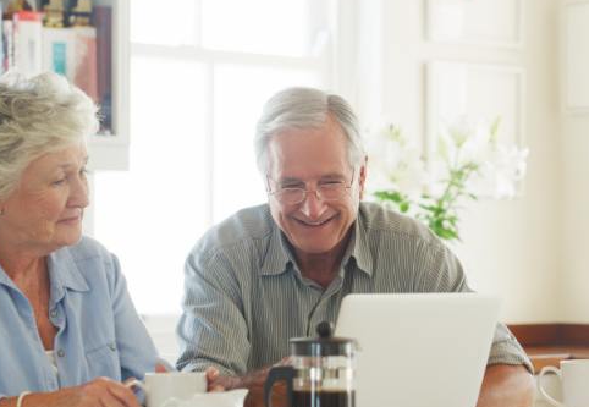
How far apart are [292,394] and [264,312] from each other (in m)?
0.71

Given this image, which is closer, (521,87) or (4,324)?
(4,324)

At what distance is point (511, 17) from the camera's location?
17.7ft

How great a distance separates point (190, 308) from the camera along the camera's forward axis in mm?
2860

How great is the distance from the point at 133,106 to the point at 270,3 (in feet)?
2.16

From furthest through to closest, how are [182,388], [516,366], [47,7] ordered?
1. [47,7]
2. [516,366]
3. [182,388]

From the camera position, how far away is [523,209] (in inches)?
215

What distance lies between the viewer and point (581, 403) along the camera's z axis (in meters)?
2.70

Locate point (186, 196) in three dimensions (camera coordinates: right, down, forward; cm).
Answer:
(-35, -2, 473)

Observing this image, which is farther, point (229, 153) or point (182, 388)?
point (229, 153)

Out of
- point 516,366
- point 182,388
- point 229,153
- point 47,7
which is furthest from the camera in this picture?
point 229,153

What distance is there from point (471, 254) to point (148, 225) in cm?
127

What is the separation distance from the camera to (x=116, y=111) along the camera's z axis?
13.5ft

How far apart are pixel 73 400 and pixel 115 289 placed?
2.06ft

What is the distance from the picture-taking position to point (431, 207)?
4666 millimetres

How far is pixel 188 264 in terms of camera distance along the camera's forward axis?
2.93m

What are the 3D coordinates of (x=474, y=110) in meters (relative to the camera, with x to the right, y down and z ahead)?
(0.65, -0.33, 5.29)

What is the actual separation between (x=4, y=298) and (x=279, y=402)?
0.61 metres

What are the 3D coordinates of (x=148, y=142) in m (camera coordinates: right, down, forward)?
(-0.46, -0.19, 4.66)

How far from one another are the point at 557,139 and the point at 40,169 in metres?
3.06

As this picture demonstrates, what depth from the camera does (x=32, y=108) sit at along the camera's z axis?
288 centimetres

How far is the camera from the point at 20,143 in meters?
2.87
